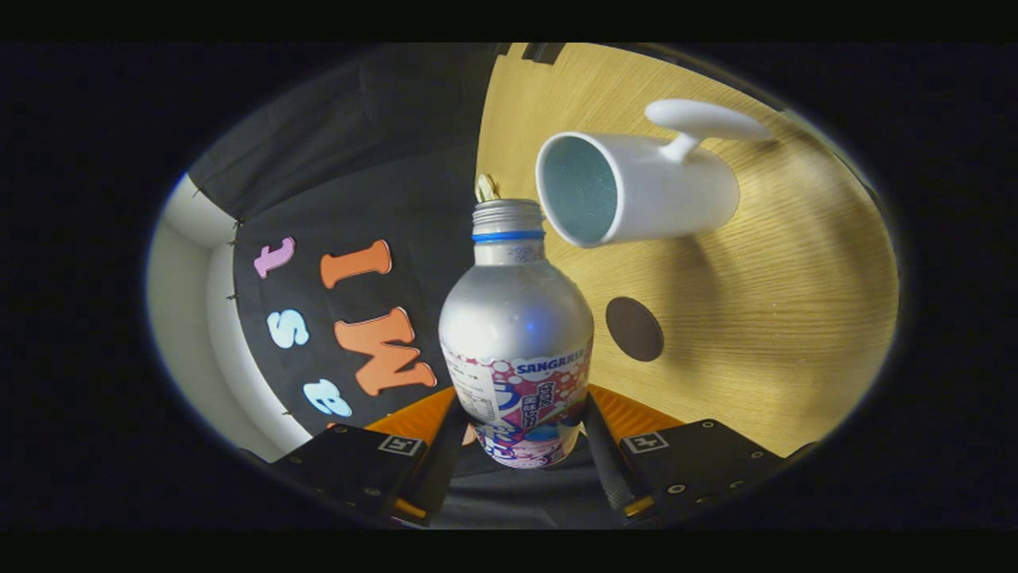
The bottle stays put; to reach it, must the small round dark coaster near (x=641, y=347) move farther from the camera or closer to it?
Closer
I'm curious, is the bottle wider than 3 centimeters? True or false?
True
